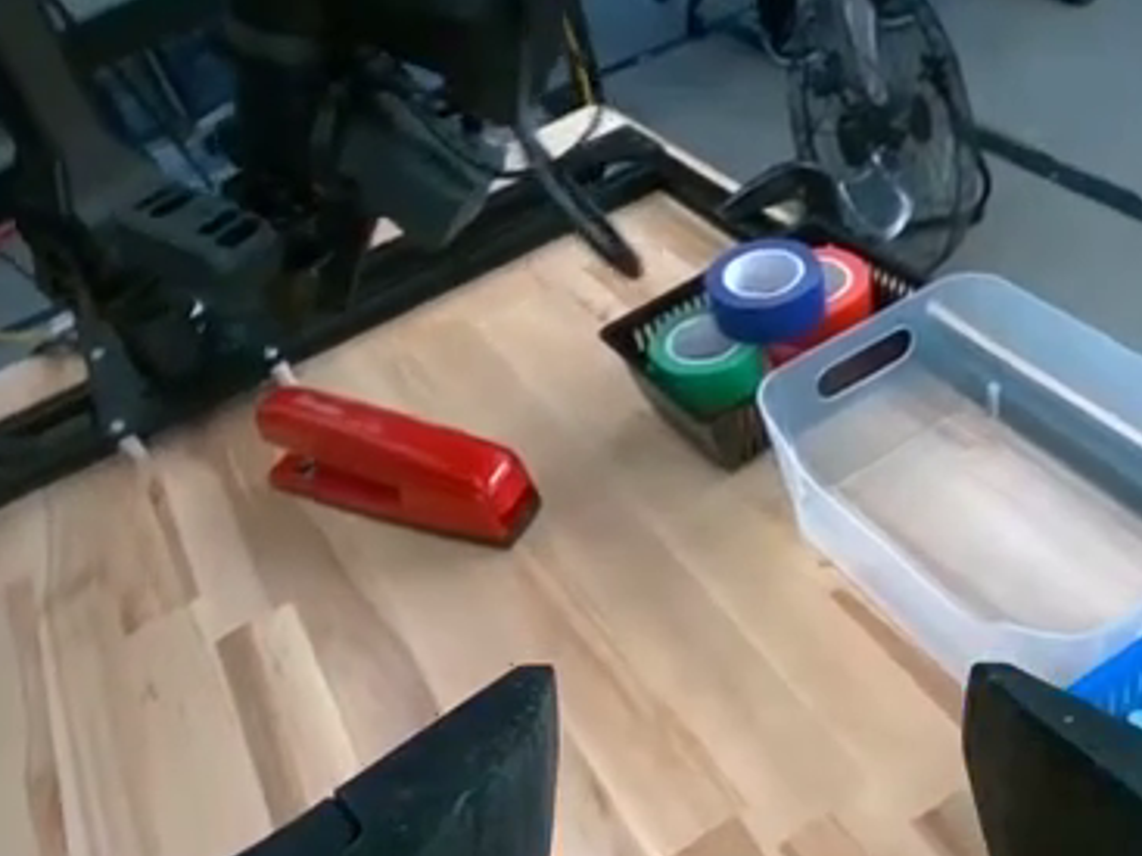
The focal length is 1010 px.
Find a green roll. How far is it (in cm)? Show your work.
Pixel: (701, 362)
Edges: (678, 402), (723, 338)
Apparent size = √((723 - 678)² + (402 - 338)²) = 78 px
Physical size ≈ 4.4 cm
Distance = focal length · physical size / apparent size = 1010 · 4.4 / 78 = 57.0 cm
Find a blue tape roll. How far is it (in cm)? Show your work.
Pixel: (763, 281)
Edges: (707, 292), (826, 292)
Apparent size = 826 - 707 = 119 px
Physical size ≈ 6.2 cm
Distance = focal length · physical size / apparent size = 1010 · 6.2 / 119 = 52.6 cm
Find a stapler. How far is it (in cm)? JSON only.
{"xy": [384, 465], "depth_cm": 54.2}
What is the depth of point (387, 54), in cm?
38.6
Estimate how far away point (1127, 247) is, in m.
2.07
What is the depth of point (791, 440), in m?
0.49
